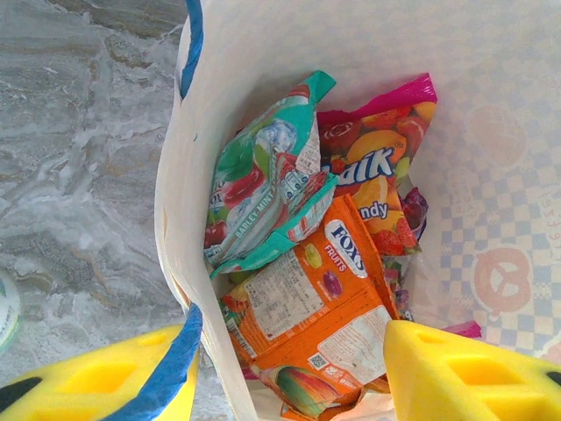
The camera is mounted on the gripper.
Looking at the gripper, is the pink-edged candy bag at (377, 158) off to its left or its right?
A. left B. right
B. right
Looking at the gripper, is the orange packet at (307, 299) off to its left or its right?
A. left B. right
B. right
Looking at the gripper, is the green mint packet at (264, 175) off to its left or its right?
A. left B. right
A. left
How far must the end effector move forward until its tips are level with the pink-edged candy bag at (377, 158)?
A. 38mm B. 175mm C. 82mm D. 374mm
B. 175mm
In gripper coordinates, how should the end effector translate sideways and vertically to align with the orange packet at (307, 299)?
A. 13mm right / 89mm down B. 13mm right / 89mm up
A. 13mm right / 89mm down
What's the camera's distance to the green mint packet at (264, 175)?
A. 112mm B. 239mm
B. 239mm
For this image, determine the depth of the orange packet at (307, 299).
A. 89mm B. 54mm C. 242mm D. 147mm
C. 242mm
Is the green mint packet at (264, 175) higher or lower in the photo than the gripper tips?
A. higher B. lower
A. higher
